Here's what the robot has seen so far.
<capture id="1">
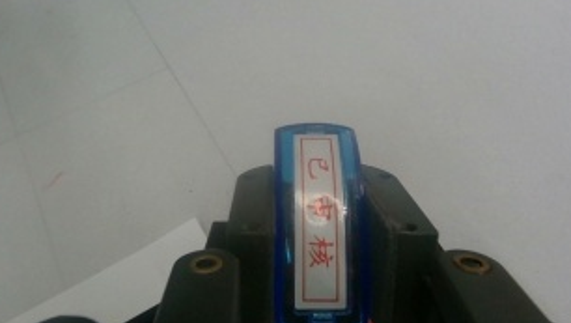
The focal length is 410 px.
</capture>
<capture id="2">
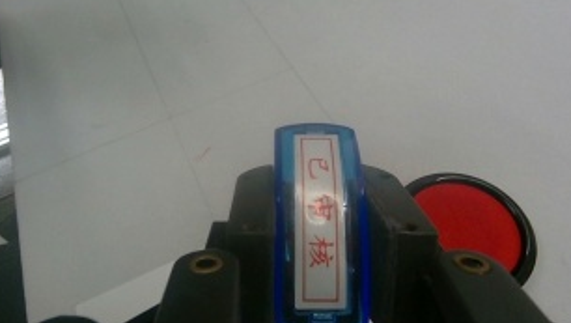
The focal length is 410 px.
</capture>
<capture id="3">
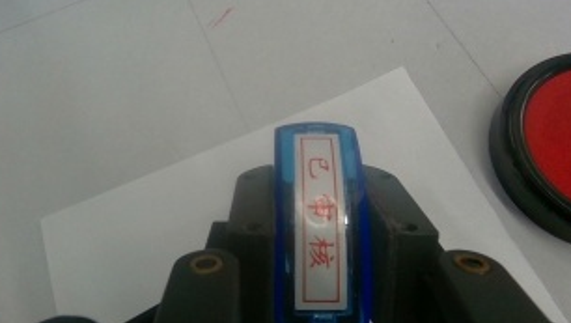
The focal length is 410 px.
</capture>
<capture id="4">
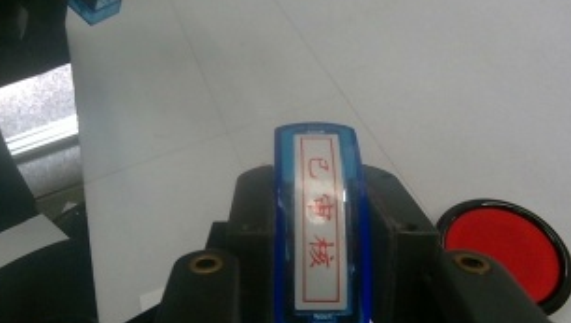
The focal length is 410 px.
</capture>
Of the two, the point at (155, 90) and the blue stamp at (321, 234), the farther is the point at (155, 90).
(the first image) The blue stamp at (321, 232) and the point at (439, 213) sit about 12.4 cm from each other.
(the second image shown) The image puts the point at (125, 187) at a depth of 24.4 cm.
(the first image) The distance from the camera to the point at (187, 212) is 19.4 cm.
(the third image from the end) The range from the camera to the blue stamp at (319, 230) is 8.3 cm.
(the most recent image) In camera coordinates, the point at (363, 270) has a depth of 8.3 cm.
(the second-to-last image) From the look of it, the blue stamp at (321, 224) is 7.4 cm from the camera.
